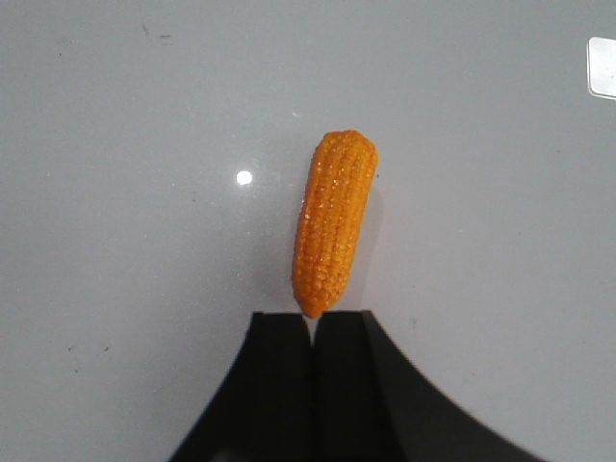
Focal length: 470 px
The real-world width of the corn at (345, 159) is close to 4.0cm.
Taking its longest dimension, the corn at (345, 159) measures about 13.3cm.
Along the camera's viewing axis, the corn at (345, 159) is 32.4cm out.
